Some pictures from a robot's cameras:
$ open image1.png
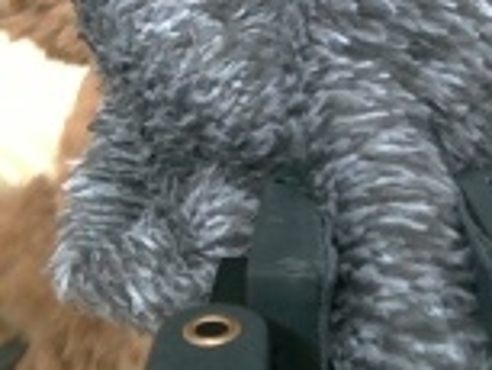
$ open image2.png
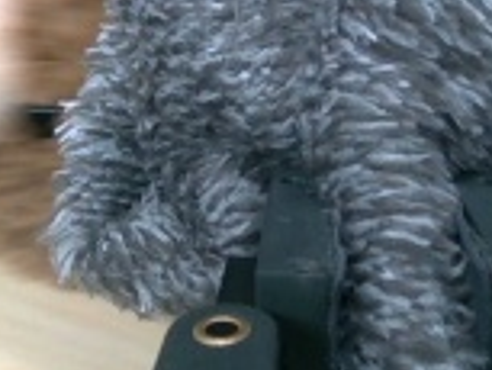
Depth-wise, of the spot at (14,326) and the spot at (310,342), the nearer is the spot at (310,342).
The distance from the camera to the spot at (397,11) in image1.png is 90 mm.
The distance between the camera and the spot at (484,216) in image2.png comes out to 81 mm.
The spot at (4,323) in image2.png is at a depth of 214 mm.
